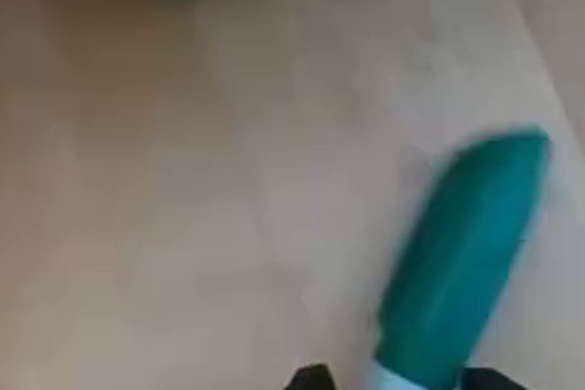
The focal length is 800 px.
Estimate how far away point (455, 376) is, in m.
0.112
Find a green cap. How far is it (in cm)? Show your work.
Location: (455, 260)
Edges: (403, 375), (517, 132)
Span in pixels = sqrt((517 - 403)^2 + (375 - 132)^2) = 268 px
Physical span: about 3.9 cm
Distance from the camera = focal length * physical span / span in pixels = 800 * 3.9 / 268 = 11.6 cm
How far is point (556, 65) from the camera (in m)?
0.119
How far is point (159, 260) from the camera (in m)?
0.124
